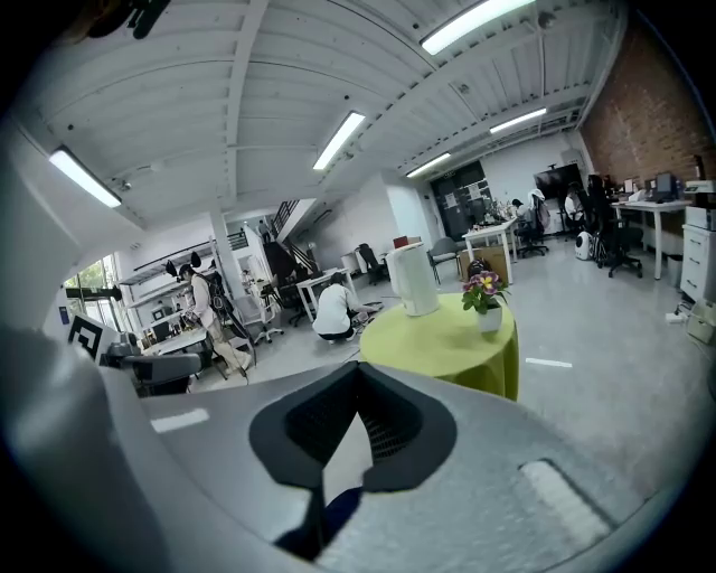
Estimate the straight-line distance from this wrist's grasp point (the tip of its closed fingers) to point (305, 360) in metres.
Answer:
1.88

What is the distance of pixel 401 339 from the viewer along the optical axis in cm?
47.8

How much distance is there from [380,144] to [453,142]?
1639 millimetres

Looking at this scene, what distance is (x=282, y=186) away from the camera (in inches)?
122.53

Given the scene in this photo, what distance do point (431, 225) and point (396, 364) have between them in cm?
505.9

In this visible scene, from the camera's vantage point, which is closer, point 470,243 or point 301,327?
point 470,243

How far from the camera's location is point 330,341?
1.94 metres

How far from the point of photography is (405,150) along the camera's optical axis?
3.06 meters

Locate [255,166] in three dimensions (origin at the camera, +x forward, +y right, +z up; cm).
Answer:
(214.9, -166.9, 186.9)

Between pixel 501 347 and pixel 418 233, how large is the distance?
4.44 meters

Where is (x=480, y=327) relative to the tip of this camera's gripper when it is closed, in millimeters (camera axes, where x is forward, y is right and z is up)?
(254, 307, -58)

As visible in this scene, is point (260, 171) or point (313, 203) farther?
point (313, 203)

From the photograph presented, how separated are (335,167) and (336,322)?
3.05 m

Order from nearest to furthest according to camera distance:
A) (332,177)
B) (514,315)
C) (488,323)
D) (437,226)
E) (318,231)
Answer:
1. (488,323)
2. (514,315)
3. (332,177)
4. (437,226)
5. (318,231)

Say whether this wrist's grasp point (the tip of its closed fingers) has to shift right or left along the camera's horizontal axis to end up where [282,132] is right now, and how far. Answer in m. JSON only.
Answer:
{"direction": "left", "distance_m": 1.017}

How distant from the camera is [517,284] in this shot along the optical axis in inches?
65.36

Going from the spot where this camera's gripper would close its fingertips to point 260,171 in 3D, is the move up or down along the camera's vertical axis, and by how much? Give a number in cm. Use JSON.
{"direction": "up", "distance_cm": 194.6}

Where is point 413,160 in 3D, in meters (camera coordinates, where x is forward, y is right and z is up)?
(3.537, 1.321, 3.001)

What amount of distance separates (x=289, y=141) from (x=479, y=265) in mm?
3098

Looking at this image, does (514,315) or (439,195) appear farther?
(439,195)

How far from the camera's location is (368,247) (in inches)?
159.96

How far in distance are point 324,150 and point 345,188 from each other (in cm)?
228.1

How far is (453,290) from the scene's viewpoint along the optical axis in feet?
7.47

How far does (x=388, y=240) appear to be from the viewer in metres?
4.20

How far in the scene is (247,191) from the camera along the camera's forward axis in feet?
9.08

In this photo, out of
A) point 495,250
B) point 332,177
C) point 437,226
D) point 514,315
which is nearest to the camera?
point 514,315

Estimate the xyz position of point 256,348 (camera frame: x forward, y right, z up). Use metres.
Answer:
(2.374, -1.652, -1.063)
